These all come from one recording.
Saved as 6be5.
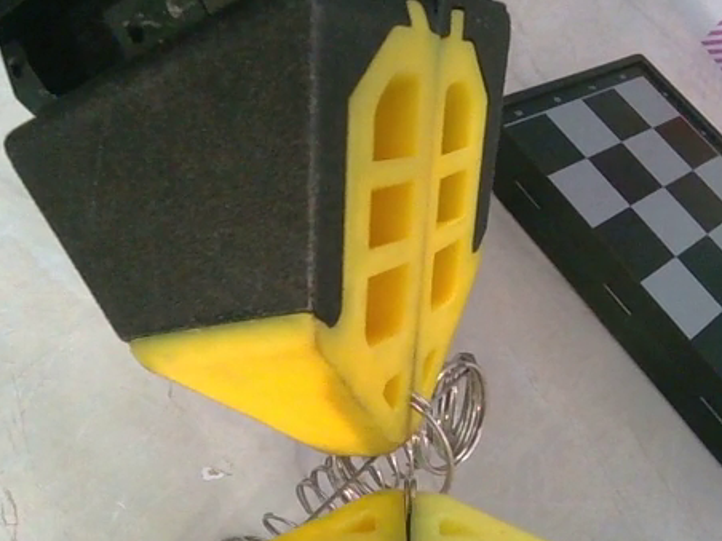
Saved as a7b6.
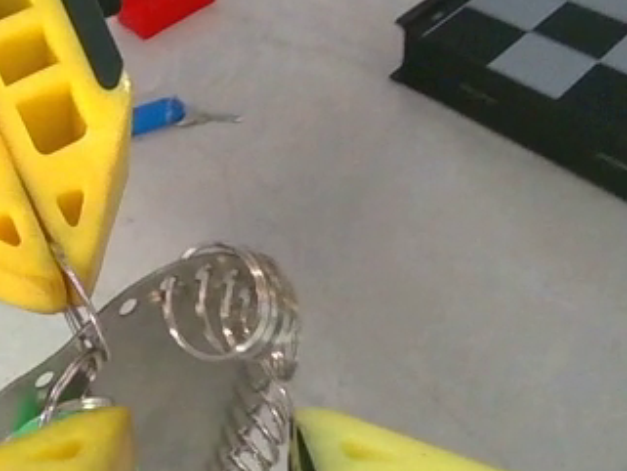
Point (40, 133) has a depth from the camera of 129 millimeters.
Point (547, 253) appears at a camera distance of 385 millimeters.
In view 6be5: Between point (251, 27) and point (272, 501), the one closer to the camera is point (251, 27).
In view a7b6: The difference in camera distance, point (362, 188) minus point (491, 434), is 84 millimeters.
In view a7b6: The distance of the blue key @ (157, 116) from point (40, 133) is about 313 millimeters.
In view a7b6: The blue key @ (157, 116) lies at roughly 435 millimeters from the camera.
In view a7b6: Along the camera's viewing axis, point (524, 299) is 368 millimeters out.
